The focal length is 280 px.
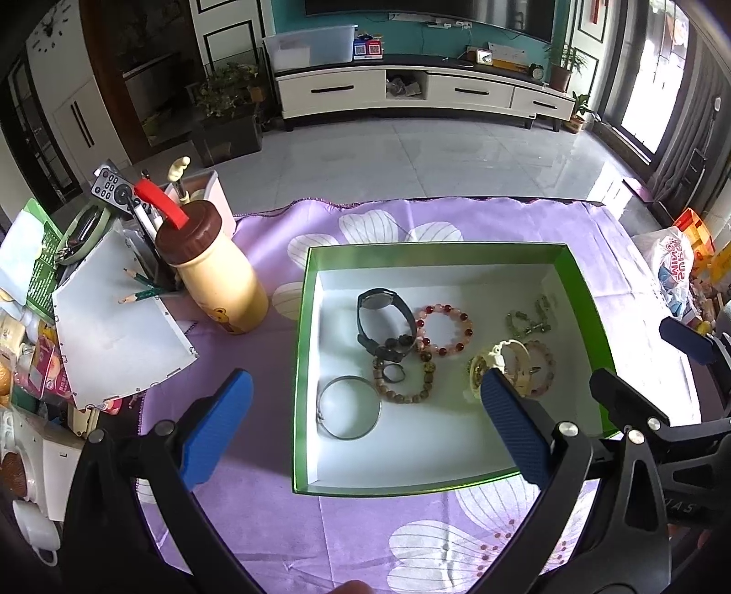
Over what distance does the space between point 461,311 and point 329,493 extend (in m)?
0.219

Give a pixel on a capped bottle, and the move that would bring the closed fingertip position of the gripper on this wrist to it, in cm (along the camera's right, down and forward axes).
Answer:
[214, 279], offset (-12.9, -4.4, 8.7)

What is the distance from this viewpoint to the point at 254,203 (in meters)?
1.113

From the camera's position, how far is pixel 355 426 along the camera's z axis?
22.9 cm

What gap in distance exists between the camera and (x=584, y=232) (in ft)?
1.177

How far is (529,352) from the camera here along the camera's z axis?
0.257 m

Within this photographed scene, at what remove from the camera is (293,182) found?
117.8 centimetres

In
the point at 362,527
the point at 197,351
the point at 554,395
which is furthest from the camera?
the point at 197,351

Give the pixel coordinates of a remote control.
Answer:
(109, 186)

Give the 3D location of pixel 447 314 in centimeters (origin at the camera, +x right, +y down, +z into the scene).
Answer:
(8.6, 2.6, 28.6)

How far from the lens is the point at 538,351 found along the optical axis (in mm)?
256

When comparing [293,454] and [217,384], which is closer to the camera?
[293,454]

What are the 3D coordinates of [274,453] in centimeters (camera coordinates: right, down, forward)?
(-8.4, 15.0, 21.7)

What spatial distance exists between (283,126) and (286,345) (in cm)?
164.2

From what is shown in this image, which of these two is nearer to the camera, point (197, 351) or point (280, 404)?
point (280, 404)

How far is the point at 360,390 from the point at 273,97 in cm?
172.4

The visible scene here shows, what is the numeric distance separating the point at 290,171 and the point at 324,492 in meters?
1.329

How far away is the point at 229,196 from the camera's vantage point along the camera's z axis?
3.784 ft

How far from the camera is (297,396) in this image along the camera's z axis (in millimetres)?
180
